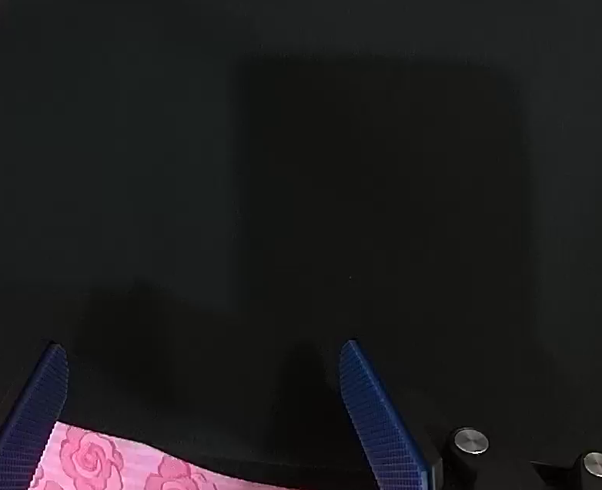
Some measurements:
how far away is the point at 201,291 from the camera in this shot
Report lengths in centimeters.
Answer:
Approximately 14.8 centimeters.
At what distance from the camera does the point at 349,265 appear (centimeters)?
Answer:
About 13.9 centimeters.
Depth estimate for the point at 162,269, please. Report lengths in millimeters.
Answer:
The camera is 152 millimeters from the point at 162,269.
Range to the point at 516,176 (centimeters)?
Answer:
The camera is 12.9 centimeters from the point at 516,176.
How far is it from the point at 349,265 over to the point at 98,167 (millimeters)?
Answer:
Somewhere around 96 millimeters.
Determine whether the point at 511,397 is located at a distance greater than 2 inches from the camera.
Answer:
Yes
